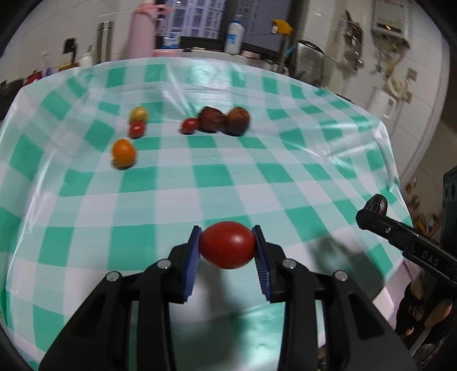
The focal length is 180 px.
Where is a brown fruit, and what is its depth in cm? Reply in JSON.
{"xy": [238, 119], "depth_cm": 36.7}
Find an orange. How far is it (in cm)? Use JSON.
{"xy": [122, 151], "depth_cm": 23.0}
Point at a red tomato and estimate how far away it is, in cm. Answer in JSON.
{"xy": [227, 244], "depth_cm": 10.0}
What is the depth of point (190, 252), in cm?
9.0
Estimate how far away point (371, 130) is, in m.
0.355
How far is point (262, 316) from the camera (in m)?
0.130
